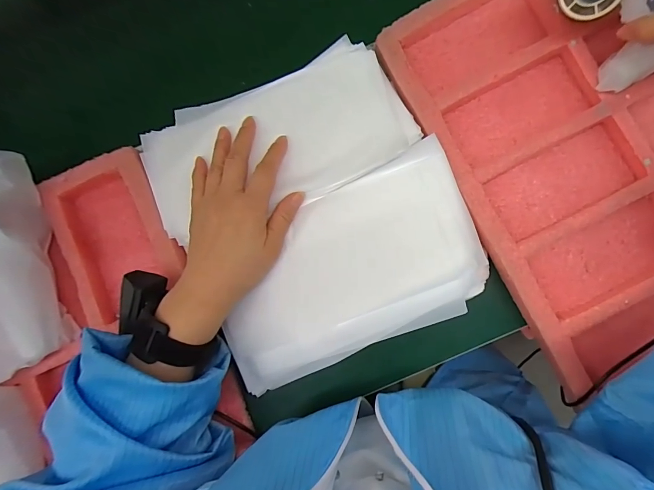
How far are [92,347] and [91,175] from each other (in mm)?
168

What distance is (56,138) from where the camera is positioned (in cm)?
51.7

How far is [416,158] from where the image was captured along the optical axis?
32.9 centimetres

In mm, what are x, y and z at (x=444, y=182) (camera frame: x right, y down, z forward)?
(109, -58, 328)

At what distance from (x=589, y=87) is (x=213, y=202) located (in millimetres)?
368

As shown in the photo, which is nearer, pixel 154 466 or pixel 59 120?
pixel 154 466

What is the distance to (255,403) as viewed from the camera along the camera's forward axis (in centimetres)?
37.2

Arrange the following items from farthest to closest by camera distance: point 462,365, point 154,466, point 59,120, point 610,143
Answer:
1. point 59,120
2. point 462,365
3. point 610,143
4. point 154,466

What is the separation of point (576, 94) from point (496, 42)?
0.095 meters

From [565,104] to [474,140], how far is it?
9.9 cm

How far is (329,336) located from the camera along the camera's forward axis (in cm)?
33.9

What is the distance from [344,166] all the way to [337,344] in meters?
0.166

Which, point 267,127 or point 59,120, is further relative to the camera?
point 59,120

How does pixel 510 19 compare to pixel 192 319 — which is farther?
pixel 510 19

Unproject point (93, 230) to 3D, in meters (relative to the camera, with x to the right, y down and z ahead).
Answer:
(-0.224, -0.015, 0.386)

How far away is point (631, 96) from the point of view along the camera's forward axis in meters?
0.316

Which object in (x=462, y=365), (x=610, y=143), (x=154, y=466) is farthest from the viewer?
(x=462, y=365)

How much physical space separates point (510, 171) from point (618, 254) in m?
0.132

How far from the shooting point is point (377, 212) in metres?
0.344

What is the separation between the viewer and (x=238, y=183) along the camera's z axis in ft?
1.090

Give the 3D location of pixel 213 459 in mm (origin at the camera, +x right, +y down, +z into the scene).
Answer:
(-95, 185, 329)

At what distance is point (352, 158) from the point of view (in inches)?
13.61

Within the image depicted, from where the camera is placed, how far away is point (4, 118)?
45.5 cm
